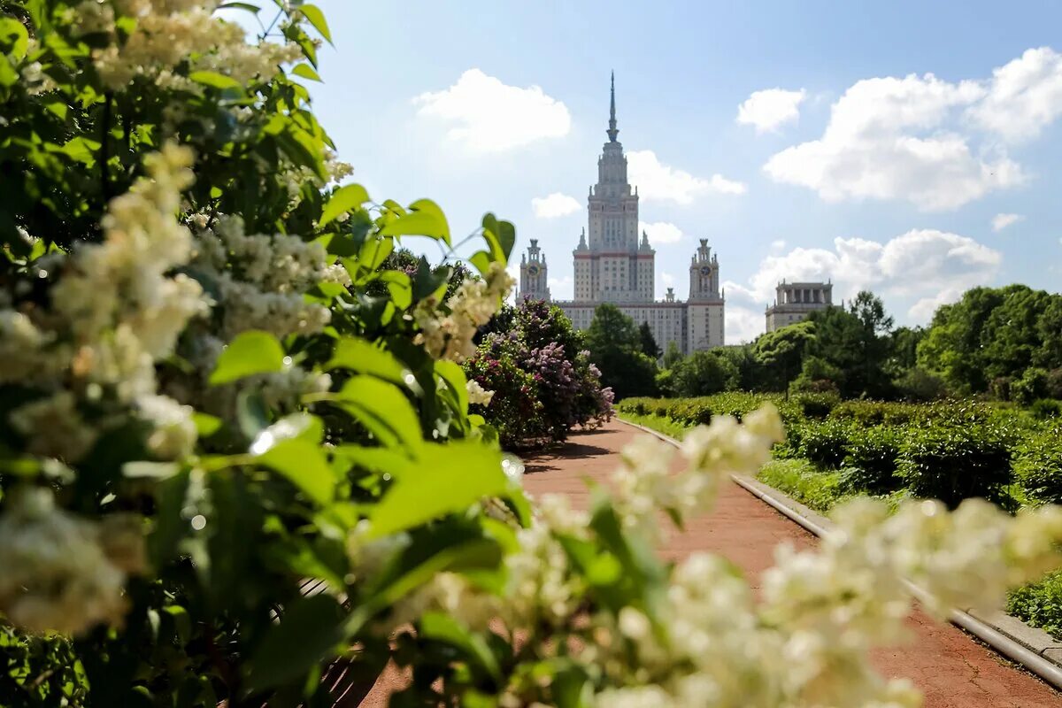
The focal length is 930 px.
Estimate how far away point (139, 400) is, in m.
0.521
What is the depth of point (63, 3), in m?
0.532
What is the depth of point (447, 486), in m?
0.519
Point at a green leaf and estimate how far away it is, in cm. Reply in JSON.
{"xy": [440, 486], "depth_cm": 51.9}
